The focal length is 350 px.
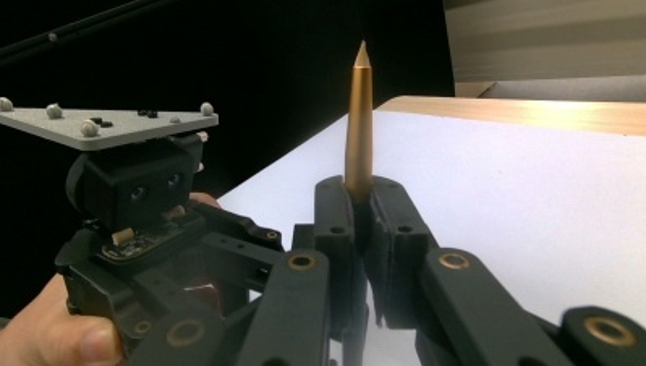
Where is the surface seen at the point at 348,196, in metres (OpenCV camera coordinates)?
(0.007, 0.004, 0.101)

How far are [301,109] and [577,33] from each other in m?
1.024

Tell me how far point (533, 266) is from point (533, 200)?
0.073 m

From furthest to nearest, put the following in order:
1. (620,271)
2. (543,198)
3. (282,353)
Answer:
(543,198) → (620,271) → (282,353)

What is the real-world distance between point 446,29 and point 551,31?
17.03 inches

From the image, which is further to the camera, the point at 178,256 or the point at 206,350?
the point at 178,256

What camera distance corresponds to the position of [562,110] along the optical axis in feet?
1.375

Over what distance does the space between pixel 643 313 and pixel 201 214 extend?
24.5 cm

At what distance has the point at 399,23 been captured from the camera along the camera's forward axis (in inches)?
51.72

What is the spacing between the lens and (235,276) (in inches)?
6.79

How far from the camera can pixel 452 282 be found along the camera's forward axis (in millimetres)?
65

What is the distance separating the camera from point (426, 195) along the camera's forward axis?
13.62 inches

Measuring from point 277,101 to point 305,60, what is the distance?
20.7cm

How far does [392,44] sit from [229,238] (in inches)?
54.09

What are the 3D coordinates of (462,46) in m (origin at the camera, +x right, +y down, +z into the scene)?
(0.634, -0.623, 1.592)

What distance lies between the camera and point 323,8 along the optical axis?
4.610ft

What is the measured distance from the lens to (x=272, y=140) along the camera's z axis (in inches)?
52.24

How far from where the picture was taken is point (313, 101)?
142.2cm

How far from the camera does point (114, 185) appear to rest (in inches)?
5.78

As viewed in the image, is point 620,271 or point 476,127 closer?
point 620,271

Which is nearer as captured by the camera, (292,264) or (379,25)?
(292,264)

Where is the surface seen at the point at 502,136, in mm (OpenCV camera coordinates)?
(197, -50, 382)

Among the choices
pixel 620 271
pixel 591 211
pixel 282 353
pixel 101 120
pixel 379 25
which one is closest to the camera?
pixel 282 353
